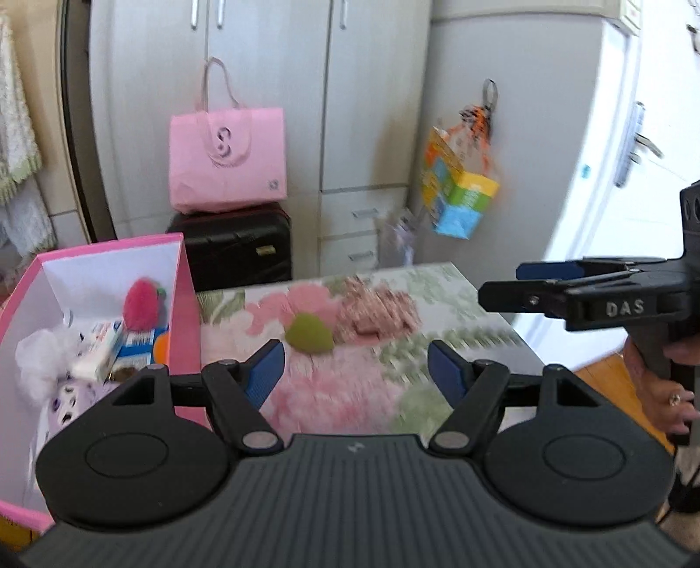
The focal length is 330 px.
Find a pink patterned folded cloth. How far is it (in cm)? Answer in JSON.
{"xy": [378, 313], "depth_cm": 34.3}
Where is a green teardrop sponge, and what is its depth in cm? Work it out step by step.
Position in the image: (308, 334)
Edge pixels: (292, 321), (329, 351)
Size in pixels = √((329 - 292)² + (351 - 321)²) = 48 px
Actual size ≈ 5.1 cm
Depth = focal length × actual size / size in pixels = 330 × 5.1 / 48 = 35.1 cm
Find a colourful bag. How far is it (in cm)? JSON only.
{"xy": [460, 192], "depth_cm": 76.1}
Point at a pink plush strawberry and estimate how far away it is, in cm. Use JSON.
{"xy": [141, 303], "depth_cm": 30.3}
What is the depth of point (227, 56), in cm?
71.3
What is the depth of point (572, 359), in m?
1.023
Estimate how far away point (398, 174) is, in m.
1.171
